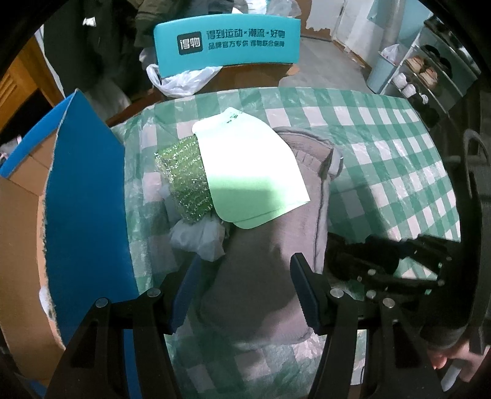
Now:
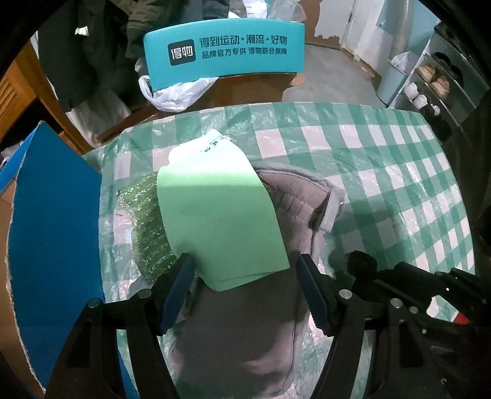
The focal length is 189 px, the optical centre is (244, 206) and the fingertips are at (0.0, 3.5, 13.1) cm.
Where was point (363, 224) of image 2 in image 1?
[358, 185]
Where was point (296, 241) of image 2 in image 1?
[309, 186]
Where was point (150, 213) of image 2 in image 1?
[188, 169]
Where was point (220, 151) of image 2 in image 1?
[243, 121]
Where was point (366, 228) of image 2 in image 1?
[361, 189]
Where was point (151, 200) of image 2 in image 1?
[188, 158]
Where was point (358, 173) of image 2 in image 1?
[351, 145]
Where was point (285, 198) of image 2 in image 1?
[299, 153]
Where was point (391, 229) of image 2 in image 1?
[382, 191]
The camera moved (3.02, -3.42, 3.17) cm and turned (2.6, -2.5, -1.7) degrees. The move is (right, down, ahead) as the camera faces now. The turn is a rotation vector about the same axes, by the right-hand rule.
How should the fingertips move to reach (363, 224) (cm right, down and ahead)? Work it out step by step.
Match in image 1: (358, 185)
Lens distortion: too large to triangulate
Depth by eye ~ 18.9 cm
Right of the camera ~ 14.0 cm
Down from the camera ~ 2.0 cm
Offset = (right, down, depth) - fingertips = (14.0, 2.0, 18.9) - (0.0, 3.5, 13.1) = (14.0, -1.5, 5.8) cm
Between the fingers? no
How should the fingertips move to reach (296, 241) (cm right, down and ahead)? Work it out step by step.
Match in image 1: (309, 186)
Lens distortion: small
Without the rotation = (309, 186) rotated by (-2.6, 2.5, 1.7) degrees = (319, 196)
Disparity in y = 196 - 241 = -45 px
Pixels from centre = 196 - 206 = -10 px
Depth = (focal length * move down - pixels from centre * move ahead) / disparity = (189 * (-3.42) - (-10) * 3.17) / (-45) = (-646.38 - (-31.7)) / (-45) = -614.68 / (-45) = 13.7 cm
Right of the camera ~ 3.9 cm
Down from the camera ~ 2.6 cm
Offset = (right, down, depth) - fingertips = (3.9, 2.6, 13.7) - (0.0, 3.5, 13.1) = (3.9, -0.9, 0.6) cm
Between the fingers? maybe
